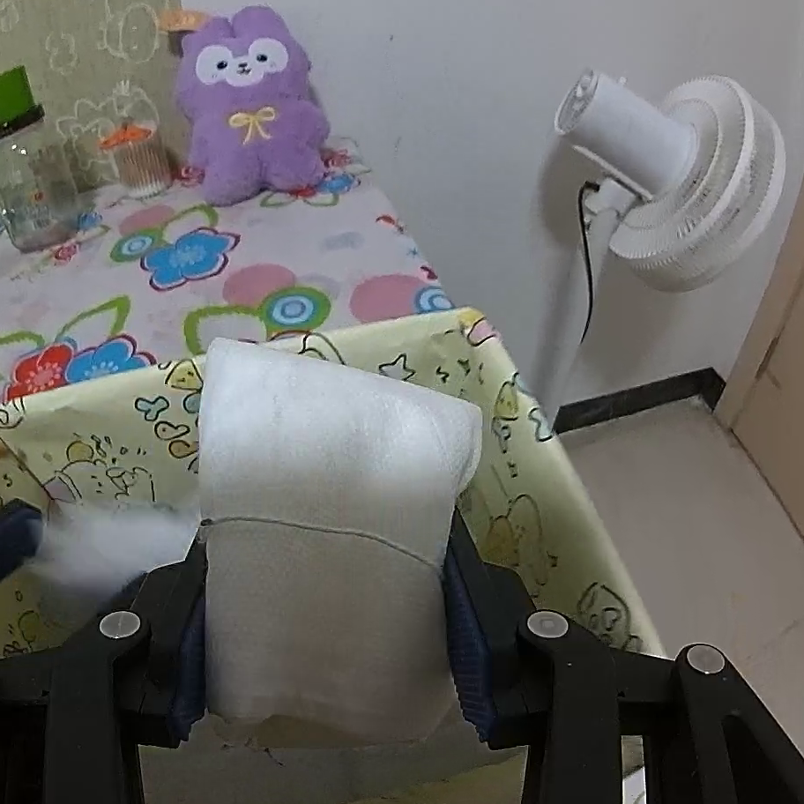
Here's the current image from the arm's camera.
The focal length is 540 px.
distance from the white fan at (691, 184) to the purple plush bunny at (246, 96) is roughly 474 mm
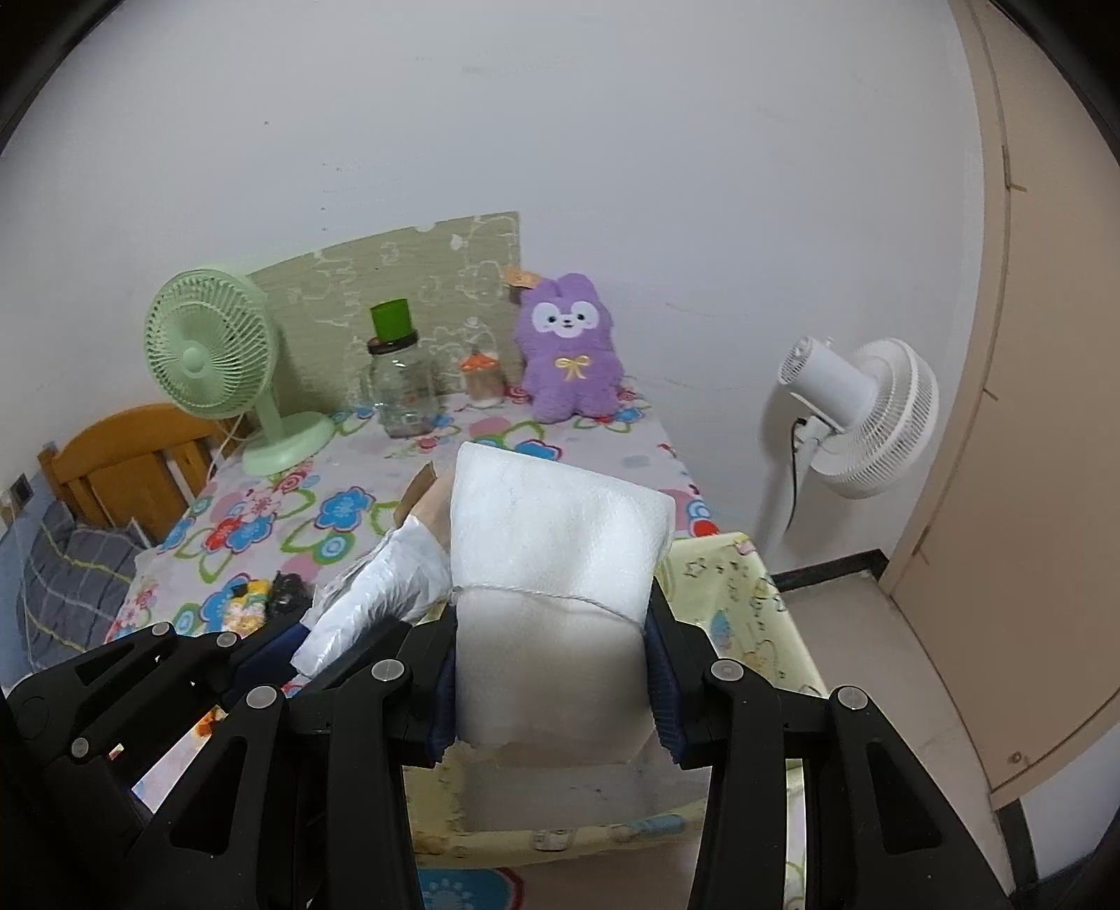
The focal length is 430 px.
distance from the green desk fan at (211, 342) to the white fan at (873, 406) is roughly 924 mm
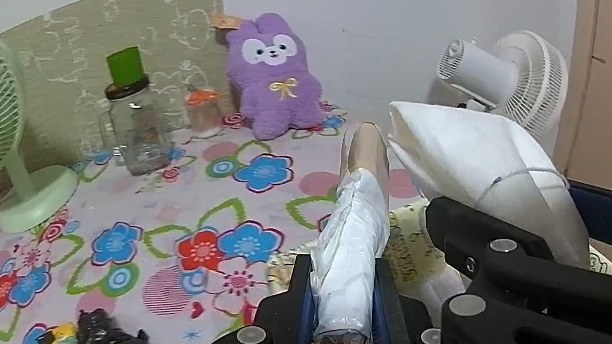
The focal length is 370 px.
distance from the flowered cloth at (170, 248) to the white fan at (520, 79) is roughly 695 mm
